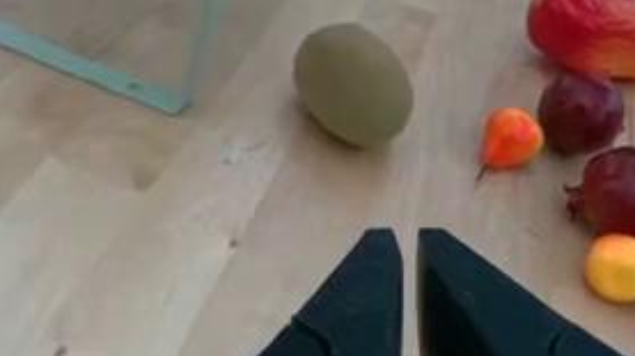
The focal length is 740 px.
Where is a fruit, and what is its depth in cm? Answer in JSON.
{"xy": [606, 33], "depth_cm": 47.1}
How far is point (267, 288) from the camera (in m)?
0.31
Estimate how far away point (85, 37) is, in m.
0.40
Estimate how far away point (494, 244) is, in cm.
36.1
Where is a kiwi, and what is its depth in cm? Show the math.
Pixel: (356, 93)
Edge pixels: (306, 37), (400, 131)
Span in the image = sqrt((400 - 306)^2 + (131 - 37)^2) = 133 px
True span ≈ 6.8 cm
Distance = focal length * true span / span in the image = 740 * 6.8 / 133 = 37.8 cm
